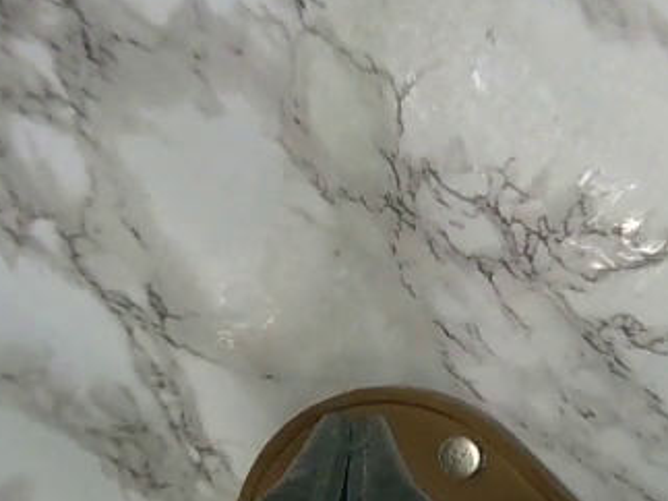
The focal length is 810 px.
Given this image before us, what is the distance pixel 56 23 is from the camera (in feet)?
1.017

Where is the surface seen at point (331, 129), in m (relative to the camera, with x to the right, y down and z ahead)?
(0.000, -0.039, 0.272)

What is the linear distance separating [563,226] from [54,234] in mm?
181

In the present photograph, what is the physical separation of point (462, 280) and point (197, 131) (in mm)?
106

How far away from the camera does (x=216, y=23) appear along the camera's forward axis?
0.289m

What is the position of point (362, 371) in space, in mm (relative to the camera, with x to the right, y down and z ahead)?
(9, 39, 261)

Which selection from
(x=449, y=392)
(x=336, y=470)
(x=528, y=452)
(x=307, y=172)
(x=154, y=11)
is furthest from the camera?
(x=154, y=11)

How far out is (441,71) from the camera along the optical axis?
262 millimetres

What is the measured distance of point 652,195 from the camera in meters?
0.237

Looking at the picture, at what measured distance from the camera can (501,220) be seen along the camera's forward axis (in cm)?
25.1

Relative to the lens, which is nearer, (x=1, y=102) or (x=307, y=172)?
(x=307, y=172)

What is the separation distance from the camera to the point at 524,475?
21.6 centimetres

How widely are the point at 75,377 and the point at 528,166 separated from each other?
175 millimetres

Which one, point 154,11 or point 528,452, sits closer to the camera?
point 528,452

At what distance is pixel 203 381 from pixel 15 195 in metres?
0.102

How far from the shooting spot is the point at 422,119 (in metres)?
0.262

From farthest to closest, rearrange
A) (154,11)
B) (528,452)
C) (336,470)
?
(154,11)
(528,452)
(336,470)

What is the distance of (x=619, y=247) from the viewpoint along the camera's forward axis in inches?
9.40

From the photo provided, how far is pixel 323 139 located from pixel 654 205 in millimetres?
107

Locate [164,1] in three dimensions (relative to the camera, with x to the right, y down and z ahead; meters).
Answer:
(-0.059, -0.086, 0.296)

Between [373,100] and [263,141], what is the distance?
40mm

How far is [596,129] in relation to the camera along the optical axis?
0.244 metres

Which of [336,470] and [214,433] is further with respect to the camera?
[214,433]
